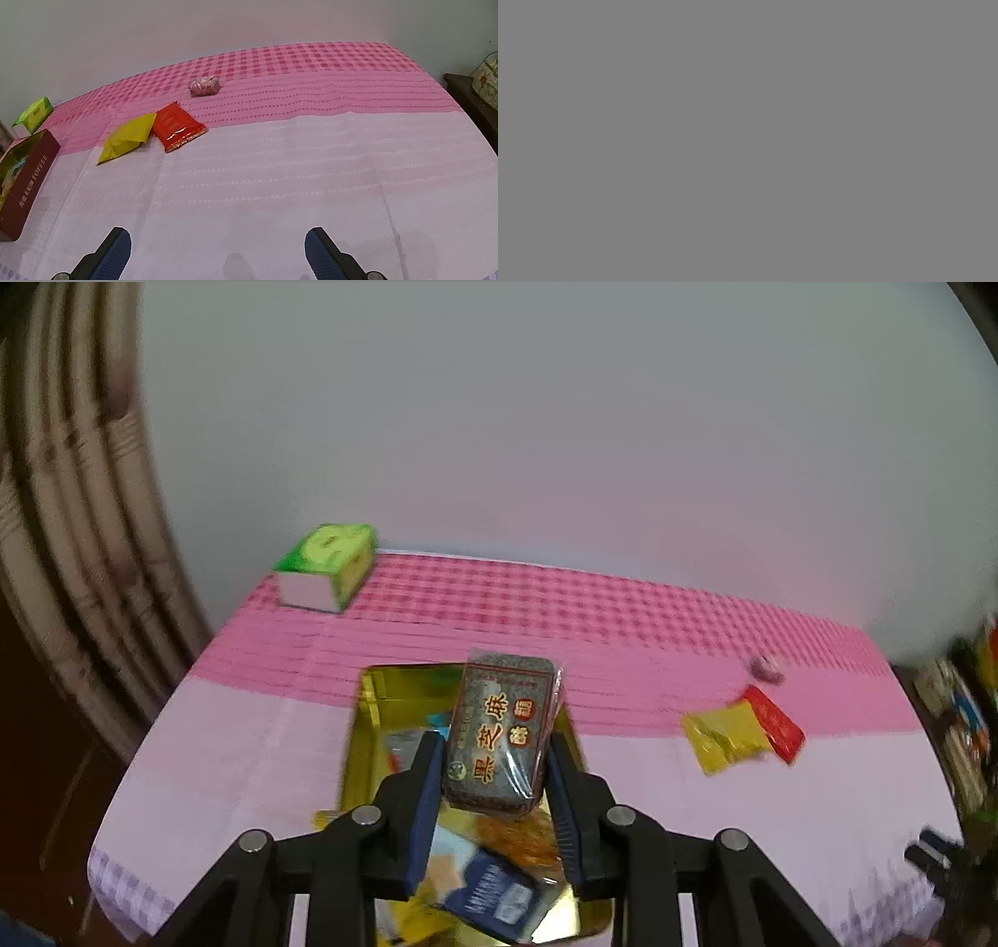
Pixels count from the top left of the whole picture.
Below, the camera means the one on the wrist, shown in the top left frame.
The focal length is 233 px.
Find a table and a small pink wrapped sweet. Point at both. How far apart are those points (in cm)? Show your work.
Table: pixel (255, 180), depth: about 22.9 cm
Small pink wrapped sweet: pixel (204, 86), depth: about 36.3 cm
Offset across the image: about 15.7 cm
Depth offset = 36.3 - 22.9 = 13.4 cm
Total distance = sqrt(offset across the image^2 + depth offset^2) = sqrt(15.7^2 + 13.4^2) = 20.6 cm
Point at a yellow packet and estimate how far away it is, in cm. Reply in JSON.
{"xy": [127, 137], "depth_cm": 31.0}
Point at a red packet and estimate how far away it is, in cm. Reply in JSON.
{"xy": [177, 126], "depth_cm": 31.0}
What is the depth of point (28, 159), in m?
0.314
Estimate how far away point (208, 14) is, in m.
0.439
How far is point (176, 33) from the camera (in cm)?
47.9
